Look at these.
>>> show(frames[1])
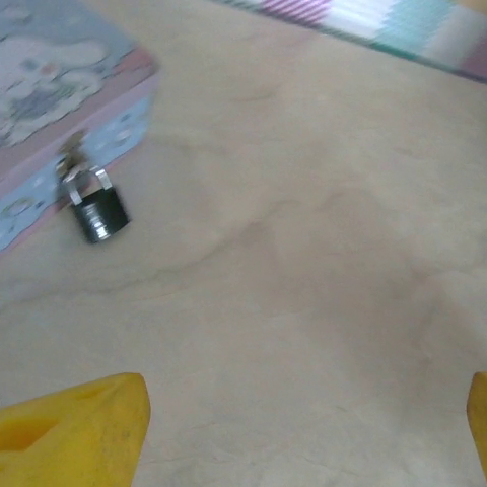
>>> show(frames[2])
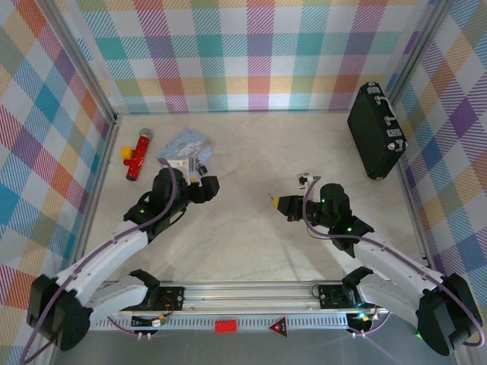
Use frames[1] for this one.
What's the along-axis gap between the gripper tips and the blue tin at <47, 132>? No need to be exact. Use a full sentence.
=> The approach-axis offset between the TCP and the blue tin at <47, 132> is 15 cm.
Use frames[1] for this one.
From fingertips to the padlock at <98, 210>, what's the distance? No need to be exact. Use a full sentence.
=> The gap from the gripper tips to the padlock at <98, 210> is around 22 cm.
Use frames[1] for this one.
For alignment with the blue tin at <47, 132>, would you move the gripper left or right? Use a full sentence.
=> In the photo, the blue tin at <47, 132> is found to the left of the gripper.
